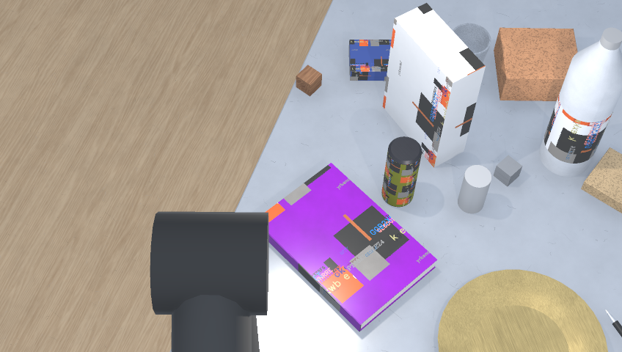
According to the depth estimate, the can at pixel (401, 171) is 162 centimeters from the camera.
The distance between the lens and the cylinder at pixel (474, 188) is 165 centimeters.
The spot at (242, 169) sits 285 centimeters from the camera.
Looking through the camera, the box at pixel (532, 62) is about 181 centimeters away.
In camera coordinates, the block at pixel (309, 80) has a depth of 182 centimeters.
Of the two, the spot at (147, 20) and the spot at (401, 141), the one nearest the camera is the spot at (401, 141).
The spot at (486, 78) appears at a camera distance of 187 centimeters.
